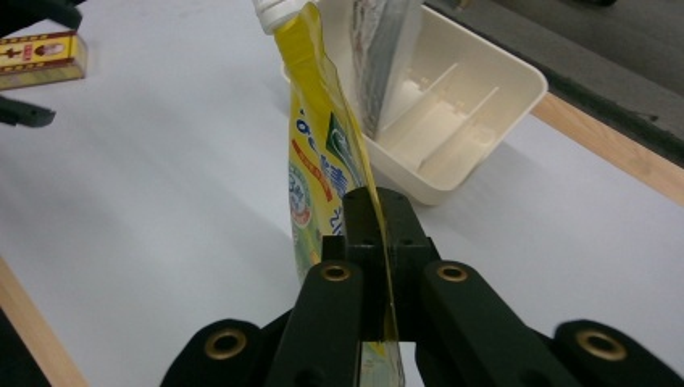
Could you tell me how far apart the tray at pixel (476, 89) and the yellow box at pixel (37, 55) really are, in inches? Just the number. 19.7
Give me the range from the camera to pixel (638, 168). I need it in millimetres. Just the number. 401
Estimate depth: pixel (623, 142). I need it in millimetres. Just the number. 417
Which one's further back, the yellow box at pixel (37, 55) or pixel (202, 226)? yellow box at pixel (37, 55)
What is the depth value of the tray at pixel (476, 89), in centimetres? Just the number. 36.6
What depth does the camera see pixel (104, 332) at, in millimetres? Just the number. 292
